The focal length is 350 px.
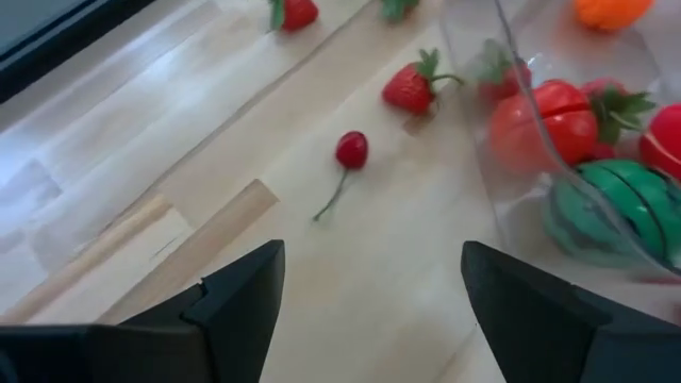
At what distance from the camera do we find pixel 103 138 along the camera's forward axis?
0.806 feet

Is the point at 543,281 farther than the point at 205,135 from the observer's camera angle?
No

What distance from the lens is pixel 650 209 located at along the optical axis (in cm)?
15.7

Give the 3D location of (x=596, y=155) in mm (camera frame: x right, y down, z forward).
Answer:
(145, -22, 196)

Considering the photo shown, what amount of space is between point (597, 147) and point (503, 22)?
13.1 centimetres

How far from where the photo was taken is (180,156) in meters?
0.239

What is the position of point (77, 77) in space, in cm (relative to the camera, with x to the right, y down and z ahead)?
(-20.6, -9.1, 26.4)

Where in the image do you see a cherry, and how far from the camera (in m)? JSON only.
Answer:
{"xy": [351, 149], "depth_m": 0.218}

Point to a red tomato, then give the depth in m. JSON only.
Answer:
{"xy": [537, 121], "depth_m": 0.183}

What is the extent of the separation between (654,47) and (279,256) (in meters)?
0.329

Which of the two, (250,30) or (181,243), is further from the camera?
(250,30)

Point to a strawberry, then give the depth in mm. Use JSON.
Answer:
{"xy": [410, 90], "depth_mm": 224}

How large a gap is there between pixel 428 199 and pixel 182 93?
7.69 inches

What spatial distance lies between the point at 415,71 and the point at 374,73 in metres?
0.045

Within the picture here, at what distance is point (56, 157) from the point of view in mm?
242

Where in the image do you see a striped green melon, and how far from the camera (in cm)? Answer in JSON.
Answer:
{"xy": [611, 207], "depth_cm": 16.1}

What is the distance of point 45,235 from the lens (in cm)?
22.4

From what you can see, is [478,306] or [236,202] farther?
[236,202]

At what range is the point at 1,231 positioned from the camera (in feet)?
0.741

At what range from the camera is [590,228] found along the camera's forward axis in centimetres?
16.8

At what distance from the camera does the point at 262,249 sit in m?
0.097
